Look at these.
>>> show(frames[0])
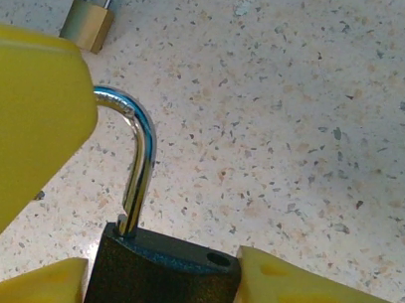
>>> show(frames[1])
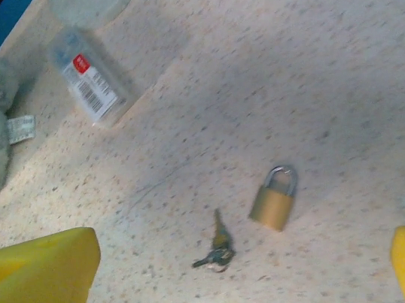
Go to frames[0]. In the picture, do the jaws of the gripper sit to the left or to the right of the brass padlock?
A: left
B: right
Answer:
B
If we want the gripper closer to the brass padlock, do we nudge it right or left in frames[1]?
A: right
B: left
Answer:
A
